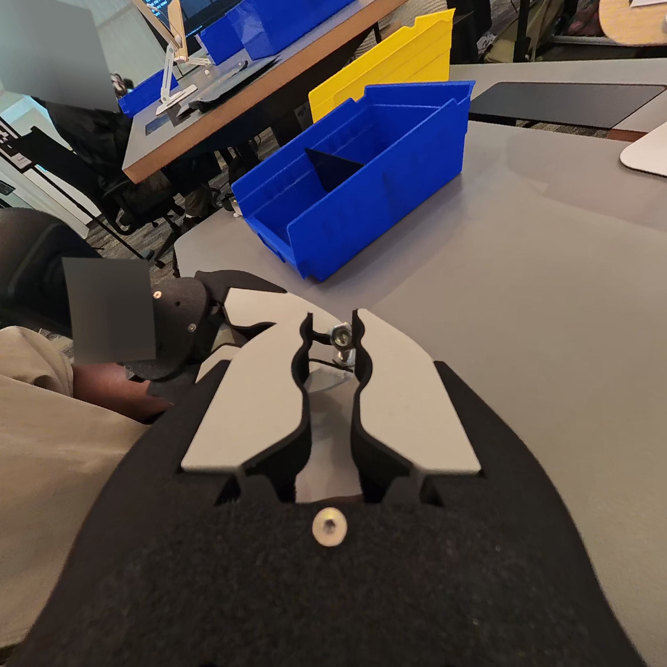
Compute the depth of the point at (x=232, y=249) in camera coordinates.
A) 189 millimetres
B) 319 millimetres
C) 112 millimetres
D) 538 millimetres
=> D
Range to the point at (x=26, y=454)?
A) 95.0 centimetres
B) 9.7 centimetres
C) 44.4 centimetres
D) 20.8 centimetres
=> D
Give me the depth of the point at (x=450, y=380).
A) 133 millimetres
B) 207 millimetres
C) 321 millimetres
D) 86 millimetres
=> D
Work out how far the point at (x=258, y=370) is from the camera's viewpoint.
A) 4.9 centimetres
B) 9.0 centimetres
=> B
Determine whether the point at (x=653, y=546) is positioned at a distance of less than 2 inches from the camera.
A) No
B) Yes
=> A
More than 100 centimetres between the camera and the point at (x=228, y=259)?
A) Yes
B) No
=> B
